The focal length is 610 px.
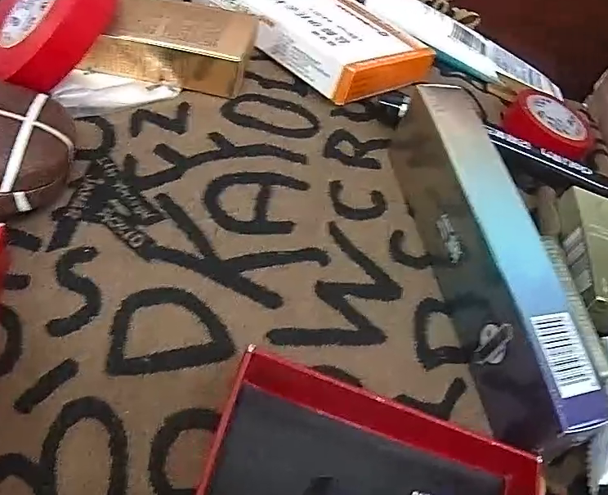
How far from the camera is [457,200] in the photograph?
0.208m

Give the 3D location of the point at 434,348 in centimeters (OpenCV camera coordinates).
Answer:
(4.5, 3.5, 20.3)

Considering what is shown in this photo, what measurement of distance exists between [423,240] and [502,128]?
0.104m

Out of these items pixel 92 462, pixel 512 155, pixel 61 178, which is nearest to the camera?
pixel 92 462

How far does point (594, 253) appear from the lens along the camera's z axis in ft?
0.729

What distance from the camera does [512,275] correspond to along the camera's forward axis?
18.5cm

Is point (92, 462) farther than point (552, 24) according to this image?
No

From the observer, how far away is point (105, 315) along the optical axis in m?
0.182

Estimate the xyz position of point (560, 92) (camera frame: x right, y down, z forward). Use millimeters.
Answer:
(160, -104, 359)

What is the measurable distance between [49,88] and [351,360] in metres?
0.155

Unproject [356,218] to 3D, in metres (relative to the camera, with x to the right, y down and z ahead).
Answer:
(0.020, -0.011, 0.230)

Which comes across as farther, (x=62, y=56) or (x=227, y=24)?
(x=227, y=24)

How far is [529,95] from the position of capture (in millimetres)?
295

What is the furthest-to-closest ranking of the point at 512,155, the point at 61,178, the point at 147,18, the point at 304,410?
the point at 512,155
the point at 147,18
the point at 61,178
the point at 304,410

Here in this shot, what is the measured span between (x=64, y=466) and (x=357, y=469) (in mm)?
85

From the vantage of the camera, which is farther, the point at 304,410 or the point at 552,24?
the point at 552,24

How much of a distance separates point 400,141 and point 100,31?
12.9 centimetres

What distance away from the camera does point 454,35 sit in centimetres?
32.2

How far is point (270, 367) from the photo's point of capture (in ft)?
0.570

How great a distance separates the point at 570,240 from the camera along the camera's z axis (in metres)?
0.236

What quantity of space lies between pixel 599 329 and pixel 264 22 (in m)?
0.200

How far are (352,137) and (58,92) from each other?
0.407 ft

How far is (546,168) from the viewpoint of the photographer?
25.8cm
